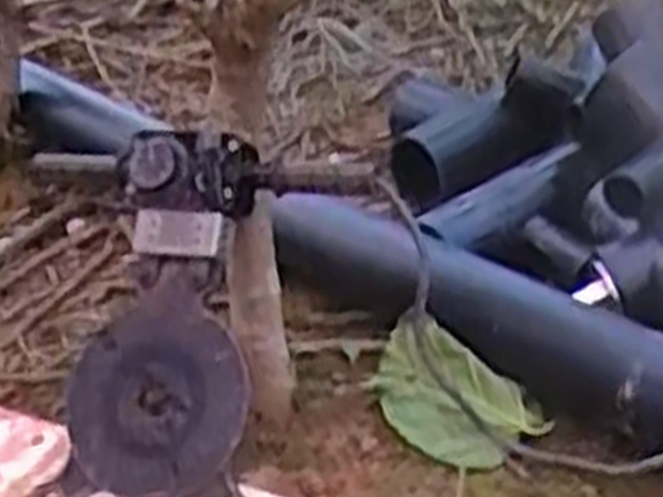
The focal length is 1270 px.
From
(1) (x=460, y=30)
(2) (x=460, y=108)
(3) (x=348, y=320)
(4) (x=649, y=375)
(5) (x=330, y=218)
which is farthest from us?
(1) (x=460, y=30)

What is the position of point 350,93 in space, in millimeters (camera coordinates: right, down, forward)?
(28, -235, 1930)

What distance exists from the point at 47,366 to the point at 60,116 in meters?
0.55

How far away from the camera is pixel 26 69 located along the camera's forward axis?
174.5cm

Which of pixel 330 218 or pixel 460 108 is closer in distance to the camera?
pixel 330 218

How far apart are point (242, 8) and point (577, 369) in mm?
421

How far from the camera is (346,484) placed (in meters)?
1.09

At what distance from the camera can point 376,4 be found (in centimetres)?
220.8

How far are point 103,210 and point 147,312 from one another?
0.55 metres

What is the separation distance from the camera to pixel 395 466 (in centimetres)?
110.6

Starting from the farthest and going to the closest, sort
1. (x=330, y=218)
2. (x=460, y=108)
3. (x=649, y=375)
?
(x=460, y=108) > (x=330, y=218) > (x=649, y=375)

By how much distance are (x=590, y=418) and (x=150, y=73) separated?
1.17 meters

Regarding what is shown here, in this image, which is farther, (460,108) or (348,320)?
(460,108)

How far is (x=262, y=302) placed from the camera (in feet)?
3.94

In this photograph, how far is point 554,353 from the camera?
1.10 meters

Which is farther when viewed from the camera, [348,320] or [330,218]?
[348,320]

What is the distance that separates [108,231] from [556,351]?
0.69 m

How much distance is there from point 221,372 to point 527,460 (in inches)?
10.60

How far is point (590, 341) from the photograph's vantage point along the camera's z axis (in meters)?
1.09

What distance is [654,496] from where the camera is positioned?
3.347 ft

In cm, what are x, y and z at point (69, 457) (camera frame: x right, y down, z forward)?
(-23.5, 18.7, 114.4)

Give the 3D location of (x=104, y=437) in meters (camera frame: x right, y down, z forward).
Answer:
(-0.196, 0.163, 1.103)

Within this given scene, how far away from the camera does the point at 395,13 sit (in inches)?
83.91
